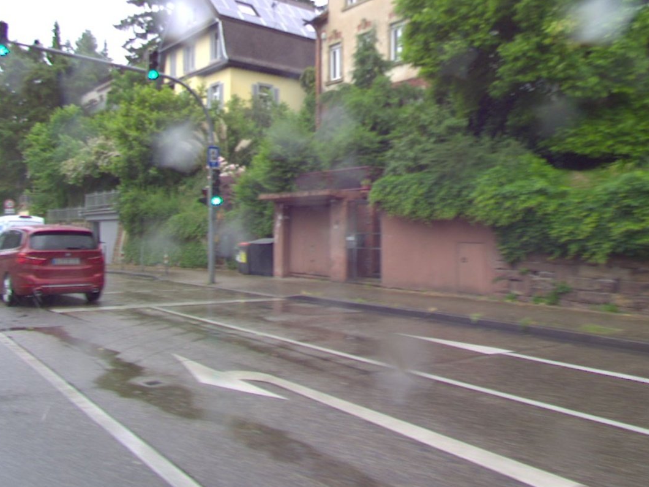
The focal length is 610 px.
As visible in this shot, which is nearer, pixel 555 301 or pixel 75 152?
pixel 555 301

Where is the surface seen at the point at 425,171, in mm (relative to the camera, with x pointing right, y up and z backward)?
(2154, 1499, -12930)

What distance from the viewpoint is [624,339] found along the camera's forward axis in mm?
8260

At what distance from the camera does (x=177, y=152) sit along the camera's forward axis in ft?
92.2

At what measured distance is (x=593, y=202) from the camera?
1040 cm

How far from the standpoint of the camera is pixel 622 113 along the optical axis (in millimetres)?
13446

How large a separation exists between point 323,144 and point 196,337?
9373 mm

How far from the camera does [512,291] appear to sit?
39.6ft

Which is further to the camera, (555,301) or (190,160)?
(190,160)

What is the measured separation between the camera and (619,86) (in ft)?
43.1

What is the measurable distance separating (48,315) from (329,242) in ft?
25.8

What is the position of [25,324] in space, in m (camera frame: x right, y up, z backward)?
(-5.22, -1.38, -10.86)

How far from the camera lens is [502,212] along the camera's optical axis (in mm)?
11748

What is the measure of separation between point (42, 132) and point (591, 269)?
129 feet

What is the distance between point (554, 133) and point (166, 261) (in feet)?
44.3

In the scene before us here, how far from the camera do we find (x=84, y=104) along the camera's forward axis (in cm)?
5778

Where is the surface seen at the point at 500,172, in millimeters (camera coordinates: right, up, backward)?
(3522, 1384, -12090)

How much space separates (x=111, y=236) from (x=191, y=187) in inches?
245

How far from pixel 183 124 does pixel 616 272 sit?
21.6 m

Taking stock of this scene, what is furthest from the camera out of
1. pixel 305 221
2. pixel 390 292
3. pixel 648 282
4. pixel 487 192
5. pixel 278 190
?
pixel 278 190

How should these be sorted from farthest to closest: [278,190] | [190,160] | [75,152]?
[75,152], [190,160], [278,190]

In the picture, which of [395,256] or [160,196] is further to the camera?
[160,196]

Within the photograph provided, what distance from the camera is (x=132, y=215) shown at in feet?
90.4
